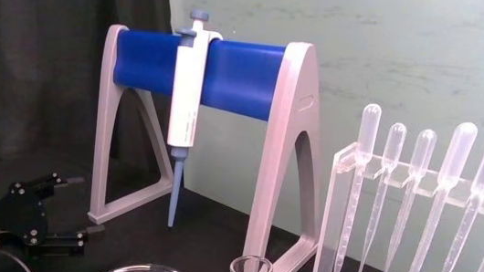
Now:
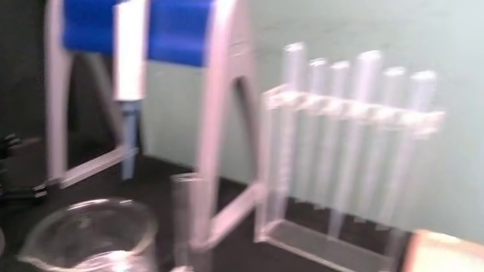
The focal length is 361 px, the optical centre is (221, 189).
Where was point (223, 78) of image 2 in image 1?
[286, 133]
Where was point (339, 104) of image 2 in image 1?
[420, 175]
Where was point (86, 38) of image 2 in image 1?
[140, 76]
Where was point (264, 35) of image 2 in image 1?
[319, 72]
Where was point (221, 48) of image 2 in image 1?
[287, 103]
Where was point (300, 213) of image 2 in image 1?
out of view
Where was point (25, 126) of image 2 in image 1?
[69, 149]
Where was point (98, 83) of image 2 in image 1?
[146, 117]
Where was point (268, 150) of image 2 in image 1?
[330, 214]
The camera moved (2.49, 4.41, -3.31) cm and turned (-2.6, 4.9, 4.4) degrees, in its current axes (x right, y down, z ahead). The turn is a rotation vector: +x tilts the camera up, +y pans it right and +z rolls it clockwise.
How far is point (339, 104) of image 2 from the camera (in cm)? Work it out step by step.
Match in image 1: (420, 175)
Lens distortion: small
Corrected for the turn = (420, 175) rotated by (2.6, -4.9, -4.4) degrees = (380, 146)
Parallax in y = 146 - 104 = 42 px
Pixels from centre = 146 - 189 = -43 px
Depth = (focal length * move down - pixels from centre * move ahead) / parallax = (361 * 4.41 - (-43) * (-3.31)) / 42 = (1592.01 - 142.33) / 42 = 1449.68 / 42 = 34.5 cm
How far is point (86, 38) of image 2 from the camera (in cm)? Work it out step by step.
Match in image 1: (140, 76)
Lens distortion: small
Corrected for the turn = (140, 76) rotated by (2.6, -4.9, -4.4) degrees = (96, 63)
Parallax in y = 63 - 38 = 25 px
Pixels from centre = 63 - 189 = -126 px
Depth = (focal length * move down - pixels from centre * move ahead) / parallax = (361 * 4.41 - (-126) * (-3.31)) / 25 = (1592.01 - 417.06) / 25 = 1174.95 / 25 = 47.0 cm
